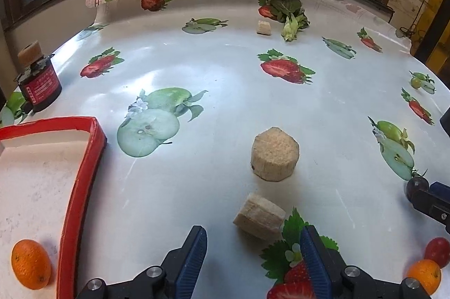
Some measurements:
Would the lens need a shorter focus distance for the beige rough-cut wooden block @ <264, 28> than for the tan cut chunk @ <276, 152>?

no

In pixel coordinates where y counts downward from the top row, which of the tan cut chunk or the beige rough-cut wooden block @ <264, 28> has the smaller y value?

the beige rough-cut wooden block

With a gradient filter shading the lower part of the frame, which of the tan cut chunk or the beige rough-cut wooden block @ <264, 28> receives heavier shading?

the tan cut chunk

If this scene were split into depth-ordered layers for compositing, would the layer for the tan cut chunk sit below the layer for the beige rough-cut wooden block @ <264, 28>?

no

